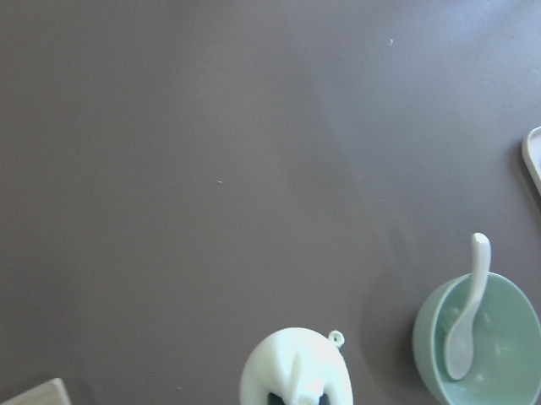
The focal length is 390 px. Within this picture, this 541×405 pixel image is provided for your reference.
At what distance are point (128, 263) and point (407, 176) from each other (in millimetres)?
298

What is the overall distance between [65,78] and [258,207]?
0.19m

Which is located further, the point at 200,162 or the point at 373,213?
the point at 373,213

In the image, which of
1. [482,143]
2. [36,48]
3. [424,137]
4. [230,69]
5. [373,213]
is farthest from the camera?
[482,143]

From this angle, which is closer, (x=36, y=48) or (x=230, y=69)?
(x=36, y=48)

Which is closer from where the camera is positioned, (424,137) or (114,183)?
(114,183)

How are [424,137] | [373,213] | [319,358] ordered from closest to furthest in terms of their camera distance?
[319,358] → [373,213] → [424,137]

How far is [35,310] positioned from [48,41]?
21.5 centimetres

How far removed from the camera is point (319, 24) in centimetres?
43.2

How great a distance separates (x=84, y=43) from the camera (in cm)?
33.2

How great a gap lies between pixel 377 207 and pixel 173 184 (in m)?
0.21

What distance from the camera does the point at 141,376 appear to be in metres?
0.29

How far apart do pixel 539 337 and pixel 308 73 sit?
329 millimetres

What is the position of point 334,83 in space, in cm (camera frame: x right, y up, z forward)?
(6.8, 13.1, 42.1)

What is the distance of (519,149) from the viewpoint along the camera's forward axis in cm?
50.9

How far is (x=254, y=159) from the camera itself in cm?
36.7

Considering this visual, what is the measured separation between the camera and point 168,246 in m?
0.32

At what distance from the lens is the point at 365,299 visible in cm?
37.8

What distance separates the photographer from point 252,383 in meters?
0.15

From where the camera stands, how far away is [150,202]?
32.4cm

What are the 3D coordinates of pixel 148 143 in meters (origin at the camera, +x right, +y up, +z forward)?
(-0.104, 0.052, 0.334)

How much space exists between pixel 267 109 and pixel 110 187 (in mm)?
164

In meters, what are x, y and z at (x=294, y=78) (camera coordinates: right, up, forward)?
(0.024, 0.130, 0.404)
